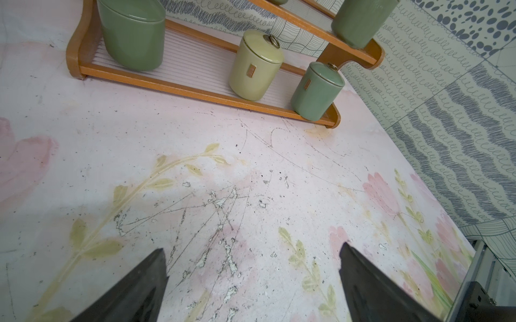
<question>Please report the distance between the lens and the green canister at pixel (131, 19).</question>
<answer>217 mm</answer>
<question>Is the green canister at pixel (131, 19) to your left, gripper-wise? Reply YES or NO.</question>
<answer>YES</answer>
